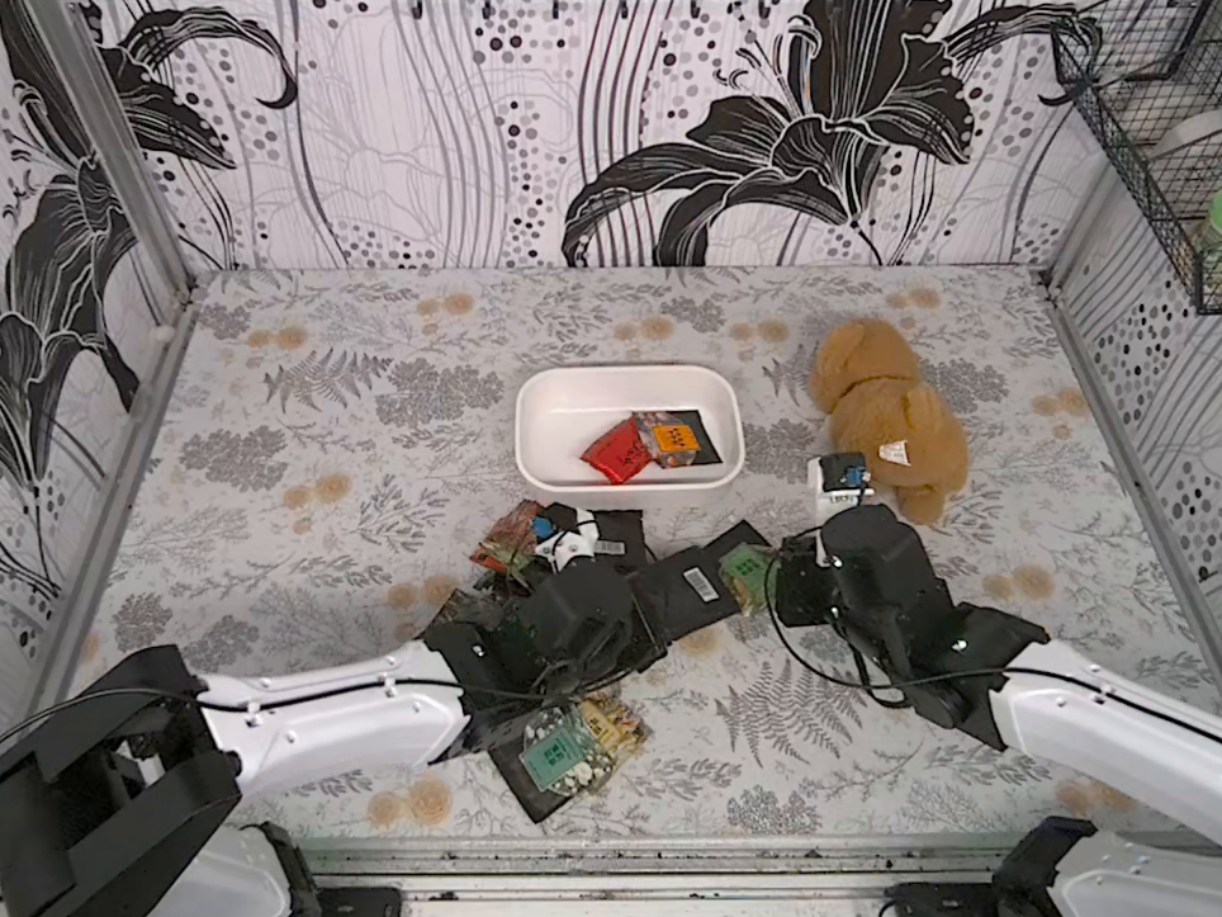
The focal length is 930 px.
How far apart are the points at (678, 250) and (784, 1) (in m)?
0.37
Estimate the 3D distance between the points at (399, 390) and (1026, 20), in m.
0.82
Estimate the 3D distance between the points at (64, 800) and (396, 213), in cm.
84.7
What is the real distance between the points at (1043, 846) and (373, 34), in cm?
96.4
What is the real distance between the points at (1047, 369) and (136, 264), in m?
1.15
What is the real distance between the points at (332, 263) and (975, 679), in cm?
94.9
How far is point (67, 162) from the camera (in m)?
1.01
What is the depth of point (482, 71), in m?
1.05
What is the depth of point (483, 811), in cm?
81.8
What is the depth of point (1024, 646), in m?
0.60
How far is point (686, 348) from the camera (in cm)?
116.5
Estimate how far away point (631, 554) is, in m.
0.96
